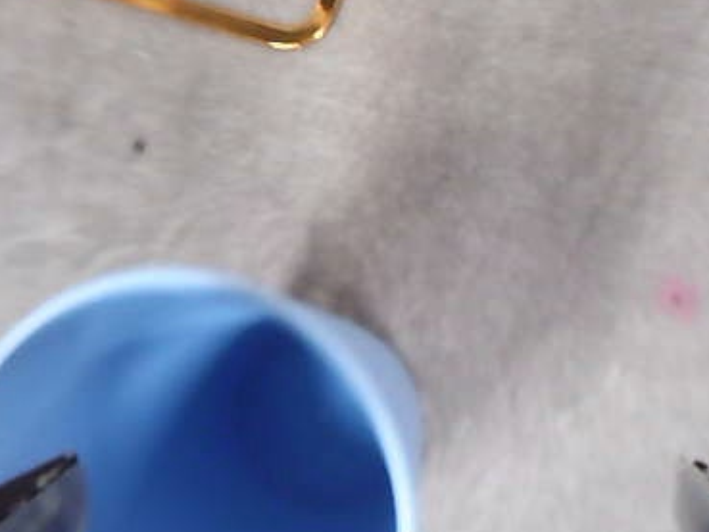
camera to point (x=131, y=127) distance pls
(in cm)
26.2 centimeters
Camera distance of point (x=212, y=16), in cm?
25.8 centimeters
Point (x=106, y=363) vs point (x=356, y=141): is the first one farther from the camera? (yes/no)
No
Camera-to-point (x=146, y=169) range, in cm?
26.1 centimeters
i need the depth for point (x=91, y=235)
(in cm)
26.4 centimeters
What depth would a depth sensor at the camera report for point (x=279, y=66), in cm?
25.4 centimeters
